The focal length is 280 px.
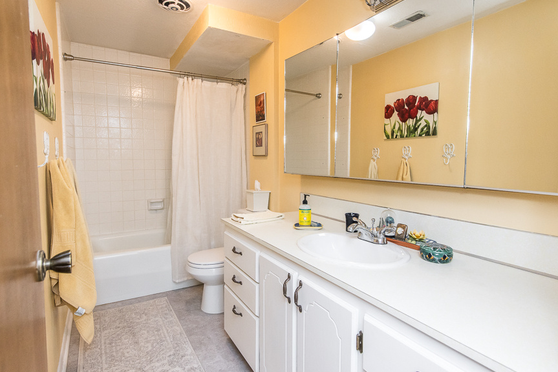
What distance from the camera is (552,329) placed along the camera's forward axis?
68cm

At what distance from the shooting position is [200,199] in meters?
2.62

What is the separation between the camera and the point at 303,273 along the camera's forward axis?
1146 mm

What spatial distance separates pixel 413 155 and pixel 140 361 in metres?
1.93

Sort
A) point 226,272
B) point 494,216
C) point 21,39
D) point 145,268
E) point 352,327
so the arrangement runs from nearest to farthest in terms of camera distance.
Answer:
point 21,39
point 352,327
point 494,216
point 226,272
point 145,268

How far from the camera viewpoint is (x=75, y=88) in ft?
9.08

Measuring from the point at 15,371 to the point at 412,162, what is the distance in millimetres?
1391

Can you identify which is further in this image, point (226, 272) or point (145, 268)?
point (145, 268)

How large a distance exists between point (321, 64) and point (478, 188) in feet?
3.77

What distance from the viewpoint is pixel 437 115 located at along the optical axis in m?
1.20

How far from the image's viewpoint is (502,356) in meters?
0.59

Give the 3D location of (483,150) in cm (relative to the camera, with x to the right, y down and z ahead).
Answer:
(76, -13, 106)

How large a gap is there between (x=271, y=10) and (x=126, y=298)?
263cm

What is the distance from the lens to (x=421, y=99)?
1244mm

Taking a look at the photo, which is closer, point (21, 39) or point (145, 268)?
point (21, 39)

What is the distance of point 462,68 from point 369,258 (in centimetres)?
87

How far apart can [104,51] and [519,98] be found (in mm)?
3393

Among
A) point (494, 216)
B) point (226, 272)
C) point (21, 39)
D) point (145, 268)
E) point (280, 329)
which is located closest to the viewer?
point (21, 39)

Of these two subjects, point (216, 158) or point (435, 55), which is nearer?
point (435, 55)

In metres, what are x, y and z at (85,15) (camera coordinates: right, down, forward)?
(-1.49, -1.32, 2.14)

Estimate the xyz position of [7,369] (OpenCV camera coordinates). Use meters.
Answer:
(-0.41, 0.27, 0.43)

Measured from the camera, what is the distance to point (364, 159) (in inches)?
60.3

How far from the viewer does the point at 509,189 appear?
99cm
